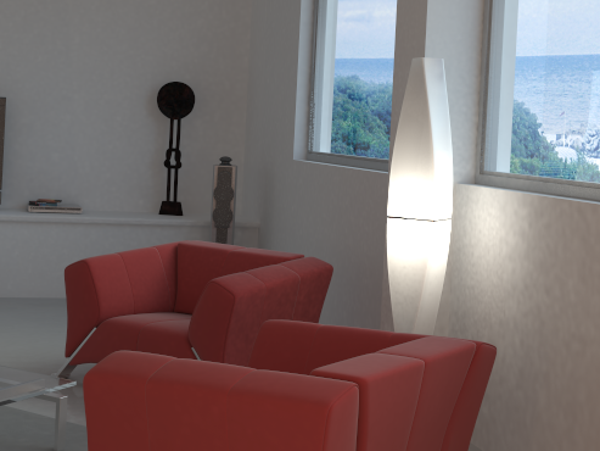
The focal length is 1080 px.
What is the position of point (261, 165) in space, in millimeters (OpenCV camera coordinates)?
(-324, -500, 8933)

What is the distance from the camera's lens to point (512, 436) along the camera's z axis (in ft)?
15.9

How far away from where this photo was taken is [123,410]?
337cm

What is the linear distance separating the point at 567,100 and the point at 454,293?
120cm

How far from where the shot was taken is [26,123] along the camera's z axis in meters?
8.91

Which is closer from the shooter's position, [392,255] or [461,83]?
[392,255]

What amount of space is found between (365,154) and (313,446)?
13.6 feet

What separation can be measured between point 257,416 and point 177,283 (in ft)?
10.5

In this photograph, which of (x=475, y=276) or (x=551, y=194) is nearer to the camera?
(x=551, y=194)

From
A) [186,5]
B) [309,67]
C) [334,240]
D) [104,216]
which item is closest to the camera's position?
[334,240]

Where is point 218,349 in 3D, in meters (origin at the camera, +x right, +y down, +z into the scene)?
(-0.39, 0.59, 5.25)

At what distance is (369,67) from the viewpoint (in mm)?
6935

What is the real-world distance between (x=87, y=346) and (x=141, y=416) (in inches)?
97.4

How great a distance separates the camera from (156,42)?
30.0 ft

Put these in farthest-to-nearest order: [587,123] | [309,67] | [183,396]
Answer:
[309,67], [587,123], [183,396]

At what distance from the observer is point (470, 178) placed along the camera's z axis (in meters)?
5.42

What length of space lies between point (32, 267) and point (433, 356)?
18.3ft

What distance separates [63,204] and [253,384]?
20.3ft

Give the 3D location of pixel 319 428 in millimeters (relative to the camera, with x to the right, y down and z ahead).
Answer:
(51, 543, 2968)

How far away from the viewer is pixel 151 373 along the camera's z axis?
3324mm

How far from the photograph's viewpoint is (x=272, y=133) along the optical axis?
28.3ft

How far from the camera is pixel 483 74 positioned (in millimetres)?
5346

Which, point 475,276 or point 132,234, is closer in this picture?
point 475,276
